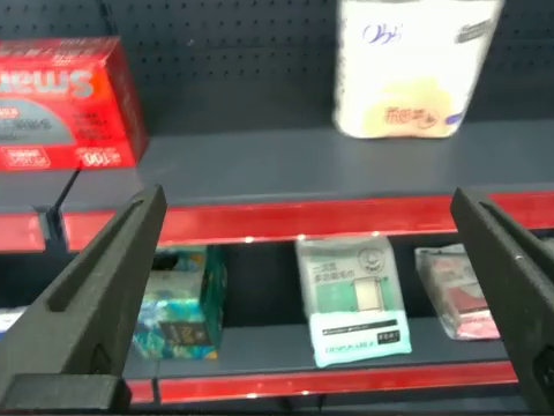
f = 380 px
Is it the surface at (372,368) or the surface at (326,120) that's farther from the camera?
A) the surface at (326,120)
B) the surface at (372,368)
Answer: B
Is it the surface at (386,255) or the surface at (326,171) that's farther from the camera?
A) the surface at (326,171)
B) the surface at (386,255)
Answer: B
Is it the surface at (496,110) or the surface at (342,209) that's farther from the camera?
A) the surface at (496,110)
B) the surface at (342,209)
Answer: A
